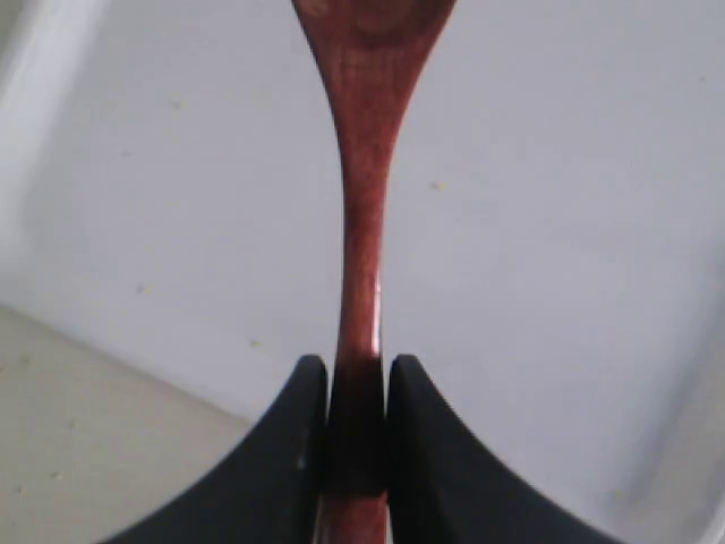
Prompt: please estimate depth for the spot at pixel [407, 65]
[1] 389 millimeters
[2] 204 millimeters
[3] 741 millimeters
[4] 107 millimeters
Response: [4]

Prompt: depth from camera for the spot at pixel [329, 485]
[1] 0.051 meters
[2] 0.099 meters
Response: [2]

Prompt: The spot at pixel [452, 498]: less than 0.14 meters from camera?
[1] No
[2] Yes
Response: [2]

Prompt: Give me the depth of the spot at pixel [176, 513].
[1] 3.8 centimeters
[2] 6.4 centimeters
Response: [2]

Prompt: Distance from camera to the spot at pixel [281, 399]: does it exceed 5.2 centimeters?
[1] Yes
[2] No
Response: [1]

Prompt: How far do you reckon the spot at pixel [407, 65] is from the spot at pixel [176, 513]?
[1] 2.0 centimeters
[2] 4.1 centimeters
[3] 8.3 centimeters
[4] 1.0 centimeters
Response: [3]

